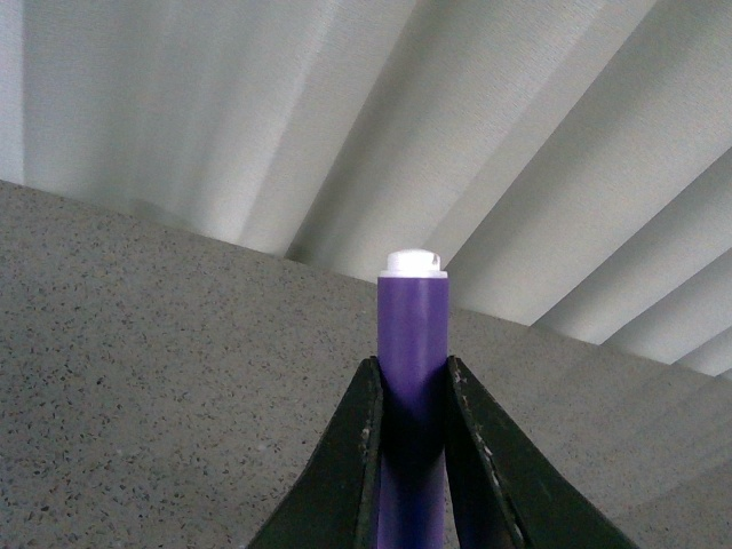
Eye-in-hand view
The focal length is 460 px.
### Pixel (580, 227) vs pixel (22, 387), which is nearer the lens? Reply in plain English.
When pixel (580, 227) and pixel (22, 387) are compared by distance to the camera, the closer is pixel (22, 387).

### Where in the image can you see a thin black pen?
No thin black pen in view, so I can't say.

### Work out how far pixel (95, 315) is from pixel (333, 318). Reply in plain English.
A string stretched from pixel (95, 315) to pixel (333, 318) would measure 175 mm.

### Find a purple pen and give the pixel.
(412, 390)

